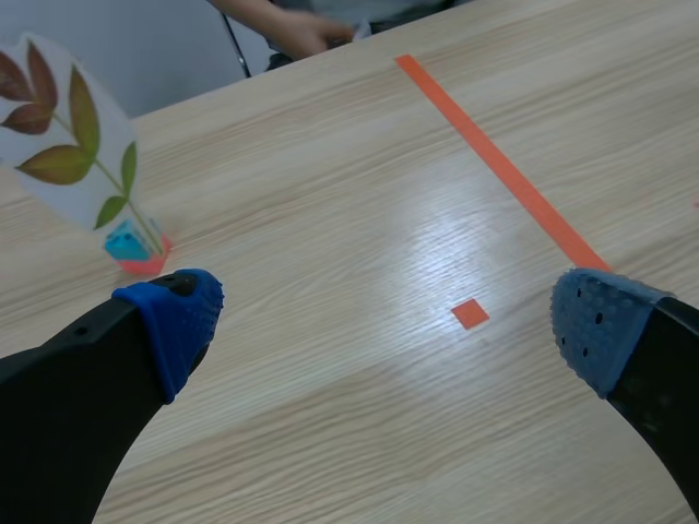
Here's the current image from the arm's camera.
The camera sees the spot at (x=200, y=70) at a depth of 102.3 centimeters.
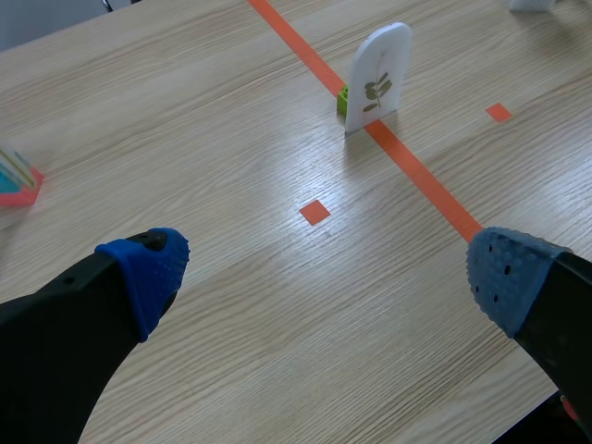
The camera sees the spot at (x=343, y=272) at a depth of 29.0 centimeters.
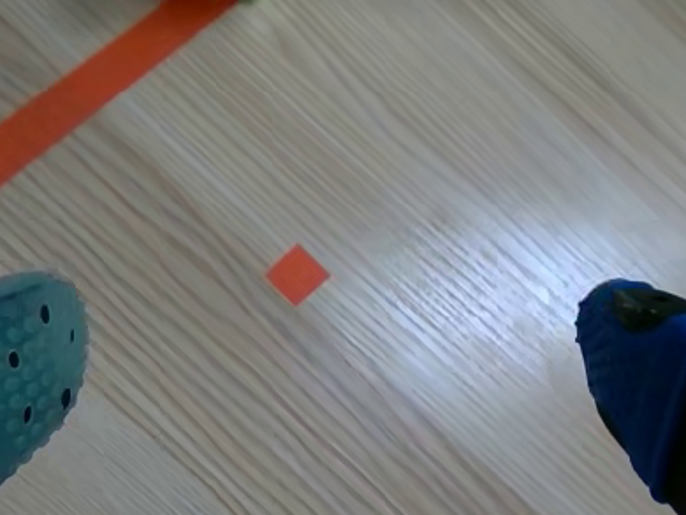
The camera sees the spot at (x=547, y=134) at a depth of 33.6 centimeters.
